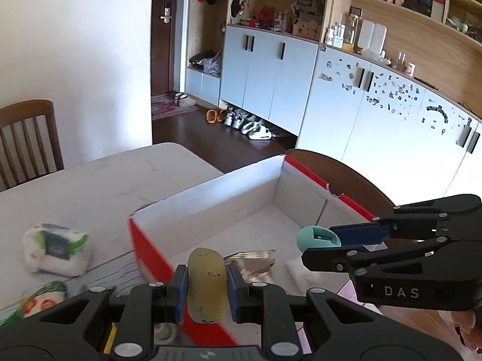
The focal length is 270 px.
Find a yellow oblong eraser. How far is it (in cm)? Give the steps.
Position in the image: (206, 266)
Edge pixels: (207, 323), (208, 248)
Span in the image = sqrt((208 - 207)^2 + (323 - 248)^2) = 75 px
Physical span: about 4.6 cm
Depth = focal length * physical span / span in the image = 270 * 4.6 / 75 = 16.6 cm
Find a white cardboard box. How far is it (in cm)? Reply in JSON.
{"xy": [256, 207], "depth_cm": 47.0}
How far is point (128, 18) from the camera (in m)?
0.951
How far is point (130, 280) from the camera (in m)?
0.356
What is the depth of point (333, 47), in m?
1.462
